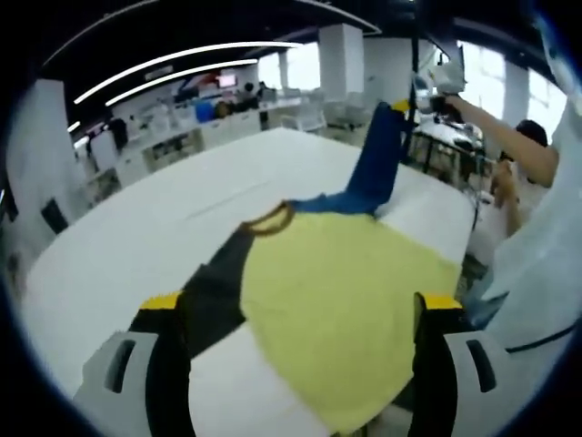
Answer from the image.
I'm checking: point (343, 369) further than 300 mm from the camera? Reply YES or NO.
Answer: NO
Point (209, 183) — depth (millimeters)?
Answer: about 632 mm
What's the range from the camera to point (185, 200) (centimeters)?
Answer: about 55.3 cm
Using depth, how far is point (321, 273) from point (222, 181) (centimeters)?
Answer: about 49.0 cm
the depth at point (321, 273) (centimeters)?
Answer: about 32.7 cm
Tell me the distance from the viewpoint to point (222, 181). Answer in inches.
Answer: about 25.0 in
